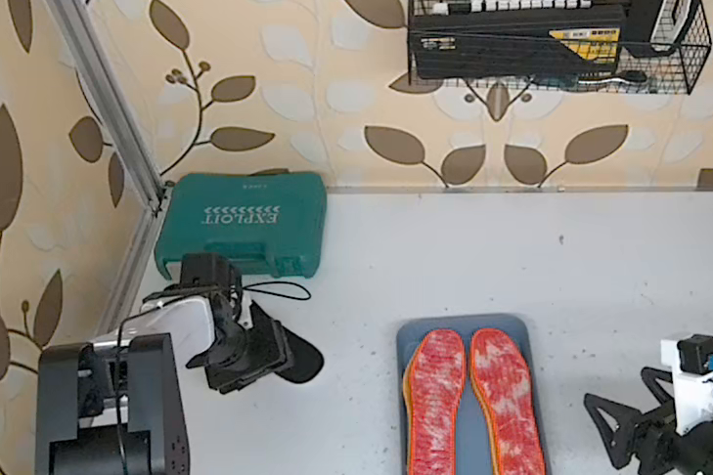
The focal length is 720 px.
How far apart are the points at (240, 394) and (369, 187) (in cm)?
46.6
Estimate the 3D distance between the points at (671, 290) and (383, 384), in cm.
46.0
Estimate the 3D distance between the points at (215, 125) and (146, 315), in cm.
57.6
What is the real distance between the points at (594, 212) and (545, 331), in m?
0.26
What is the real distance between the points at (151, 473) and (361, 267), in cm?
62.7
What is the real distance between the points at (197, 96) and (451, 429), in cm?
64.7
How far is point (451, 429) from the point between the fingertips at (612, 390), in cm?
24.3
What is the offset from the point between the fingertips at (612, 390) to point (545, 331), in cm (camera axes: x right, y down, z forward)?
-3.7, -3.7, 27.7
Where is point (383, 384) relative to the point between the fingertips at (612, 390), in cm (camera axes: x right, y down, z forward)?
-26.8, 3.1, 21.7
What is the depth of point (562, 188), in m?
1.26
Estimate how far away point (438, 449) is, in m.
0.91
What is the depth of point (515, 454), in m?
0.90
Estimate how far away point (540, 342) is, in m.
1.04
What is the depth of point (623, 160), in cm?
121.6
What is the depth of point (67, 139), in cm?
103.4
